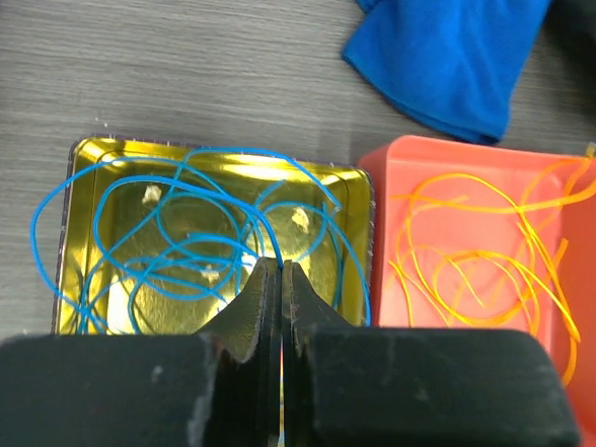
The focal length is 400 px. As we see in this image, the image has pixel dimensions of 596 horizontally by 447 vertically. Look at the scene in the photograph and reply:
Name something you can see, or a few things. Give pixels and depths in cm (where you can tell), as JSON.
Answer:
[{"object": "blue cable", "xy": [165, 193]}, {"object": "yellow tin", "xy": [86, 152], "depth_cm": 21.2}, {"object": "orange tray", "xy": [410, 167], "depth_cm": 29.7}]

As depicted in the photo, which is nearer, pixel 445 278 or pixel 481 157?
pixel 481 157

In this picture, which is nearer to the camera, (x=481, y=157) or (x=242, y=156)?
(x=242, y=156)

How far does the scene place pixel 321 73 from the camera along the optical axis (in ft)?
0.933

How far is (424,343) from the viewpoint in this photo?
0.034 metres

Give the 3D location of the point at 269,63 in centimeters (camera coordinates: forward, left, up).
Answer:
(27.6, 2.0, 11.2)

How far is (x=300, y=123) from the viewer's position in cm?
28.1

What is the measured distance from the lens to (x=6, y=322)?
242mm

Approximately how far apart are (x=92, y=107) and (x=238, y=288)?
0.497ft

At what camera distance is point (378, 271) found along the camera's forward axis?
0.236 meters

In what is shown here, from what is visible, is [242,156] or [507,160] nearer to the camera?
[242,156]

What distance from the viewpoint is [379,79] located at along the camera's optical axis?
27.9 centimetres

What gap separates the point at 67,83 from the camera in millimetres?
248

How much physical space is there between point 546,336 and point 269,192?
25.4 cm

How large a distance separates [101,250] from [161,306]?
5.2 cm

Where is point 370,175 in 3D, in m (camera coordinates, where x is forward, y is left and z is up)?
(0.258, -0.047, 0.031)

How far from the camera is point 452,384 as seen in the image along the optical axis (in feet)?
0.105

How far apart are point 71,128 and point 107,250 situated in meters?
0.082
